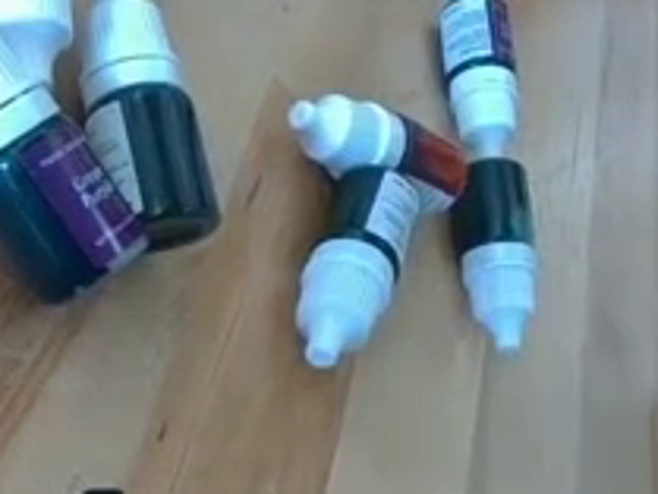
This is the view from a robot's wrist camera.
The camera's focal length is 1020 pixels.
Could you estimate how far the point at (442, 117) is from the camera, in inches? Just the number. 8.6
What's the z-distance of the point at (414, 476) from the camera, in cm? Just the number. 17.3
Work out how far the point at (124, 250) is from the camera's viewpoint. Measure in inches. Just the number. 4.8
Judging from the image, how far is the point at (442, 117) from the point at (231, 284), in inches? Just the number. 3.2
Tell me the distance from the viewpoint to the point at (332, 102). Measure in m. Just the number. 0.173
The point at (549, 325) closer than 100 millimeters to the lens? No
